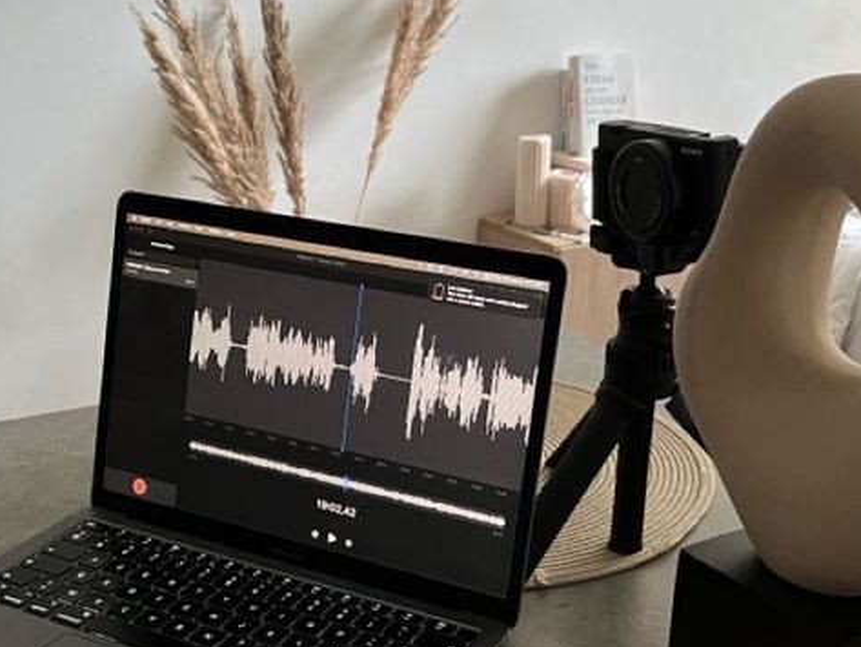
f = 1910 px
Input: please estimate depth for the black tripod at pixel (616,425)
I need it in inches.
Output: 36.1 in
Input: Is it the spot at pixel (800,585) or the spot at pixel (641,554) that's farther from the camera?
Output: the spot at pixel (641,554)
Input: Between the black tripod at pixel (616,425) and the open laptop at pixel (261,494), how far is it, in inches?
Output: 6.8 in
